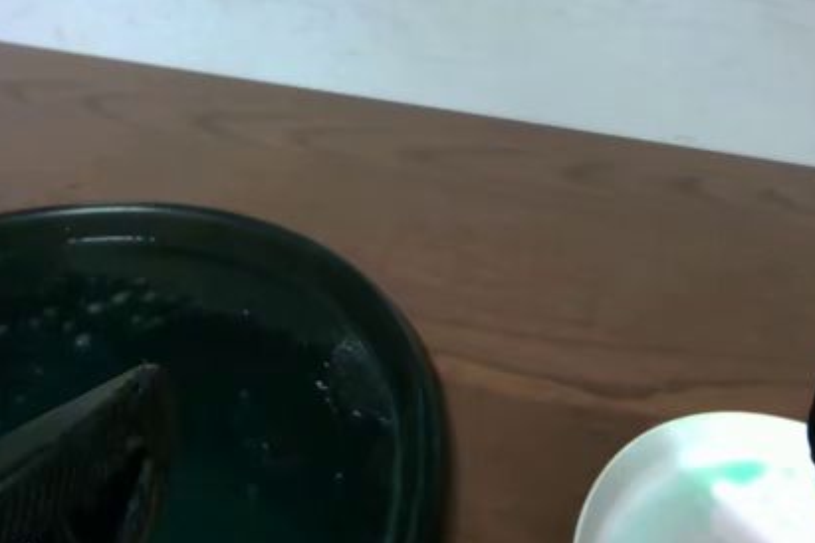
Q1. lateral delta fingertips to the plate at (718, 492)
A1. right: 4 inches

Q2. in my own camera frame should I move up or down so I'm pointing straight at the plate at (718, 492)
A2. down

Q3. How far ahead of the fingertips, along the gripper's axis, is the plate at (718, 492)?
A3. 5 inches

